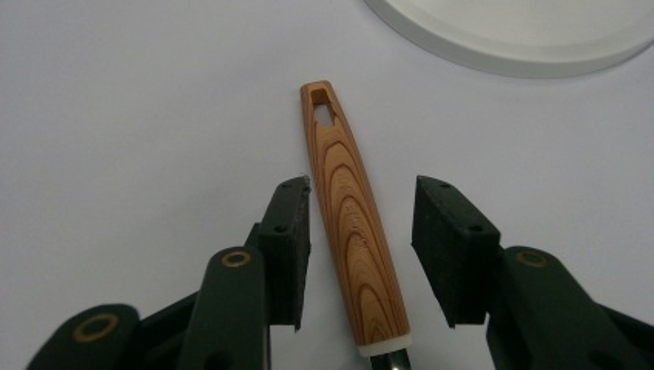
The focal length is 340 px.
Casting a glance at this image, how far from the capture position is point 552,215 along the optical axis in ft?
0.497

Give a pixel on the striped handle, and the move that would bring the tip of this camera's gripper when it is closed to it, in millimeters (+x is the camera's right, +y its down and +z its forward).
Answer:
(344, 201), offset (-3, -1, 21)

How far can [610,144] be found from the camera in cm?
16.4

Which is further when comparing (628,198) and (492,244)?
(628,198)

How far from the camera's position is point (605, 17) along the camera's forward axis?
180 mm

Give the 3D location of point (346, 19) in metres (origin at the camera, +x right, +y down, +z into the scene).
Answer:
(0.011, -0.093, 0.187)

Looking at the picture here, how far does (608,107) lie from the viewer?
17.1 centimetres

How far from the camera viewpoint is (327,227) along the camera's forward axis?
13.6 cm

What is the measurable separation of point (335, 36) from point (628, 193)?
0.164 metres

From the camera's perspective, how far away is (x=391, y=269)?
12.7 cm

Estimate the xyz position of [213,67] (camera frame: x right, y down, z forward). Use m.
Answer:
(-0.060, -0.062, 0.176)

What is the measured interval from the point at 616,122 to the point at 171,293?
0.744 ft

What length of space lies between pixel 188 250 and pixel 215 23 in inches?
4.93

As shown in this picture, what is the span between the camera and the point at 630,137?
0.544ft

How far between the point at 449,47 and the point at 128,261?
18.4cm

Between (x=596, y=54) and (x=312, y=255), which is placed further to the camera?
(x=596, y=54)

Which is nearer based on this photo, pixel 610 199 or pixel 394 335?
pixel 394 335

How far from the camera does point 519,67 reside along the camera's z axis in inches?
6.73
